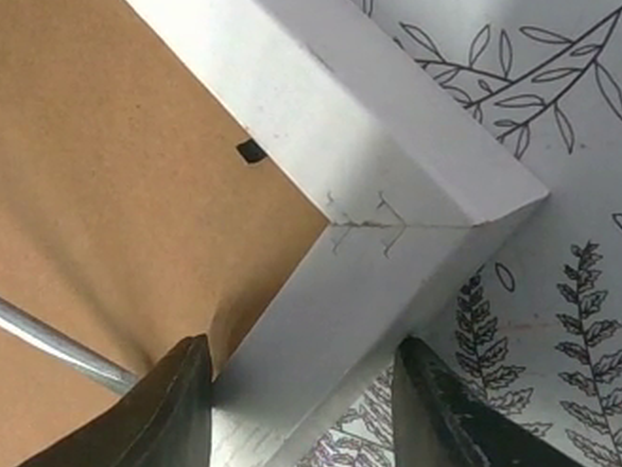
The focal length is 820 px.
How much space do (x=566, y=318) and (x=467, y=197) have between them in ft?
0.106

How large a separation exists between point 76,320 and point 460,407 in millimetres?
98

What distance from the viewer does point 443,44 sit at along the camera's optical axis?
0.135 m

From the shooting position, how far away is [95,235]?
0.165m

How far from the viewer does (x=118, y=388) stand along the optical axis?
164 mm

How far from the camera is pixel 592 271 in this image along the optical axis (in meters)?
0.128

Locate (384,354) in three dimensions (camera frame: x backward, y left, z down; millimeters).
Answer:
(-135, -12, 20)

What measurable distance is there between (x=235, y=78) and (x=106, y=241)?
53 millimetres

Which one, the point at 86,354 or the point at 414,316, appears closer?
the point at 414,316

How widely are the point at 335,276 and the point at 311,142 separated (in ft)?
0.068

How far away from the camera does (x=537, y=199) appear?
0.413 ft

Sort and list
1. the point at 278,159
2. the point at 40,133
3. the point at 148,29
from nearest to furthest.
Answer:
the point at 278,159 → the point at 148,29 → the point at 40,133

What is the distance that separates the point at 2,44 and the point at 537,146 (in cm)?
11.1

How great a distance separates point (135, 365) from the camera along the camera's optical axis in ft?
0.550

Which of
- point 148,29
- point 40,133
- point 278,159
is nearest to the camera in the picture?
point 278,159

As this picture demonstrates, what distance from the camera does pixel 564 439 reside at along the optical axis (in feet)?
0.449

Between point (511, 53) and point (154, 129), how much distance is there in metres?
0.064

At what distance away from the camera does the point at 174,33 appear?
0.132 m

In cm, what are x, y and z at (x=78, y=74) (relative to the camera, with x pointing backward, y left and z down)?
(-15.9, 4.5, -3.1)

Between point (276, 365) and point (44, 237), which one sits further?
point (44, 237)

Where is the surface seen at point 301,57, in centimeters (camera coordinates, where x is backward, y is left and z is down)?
(-12.1, 0.1, -2.6)

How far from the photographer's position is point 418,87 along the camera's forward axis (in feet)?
0.430
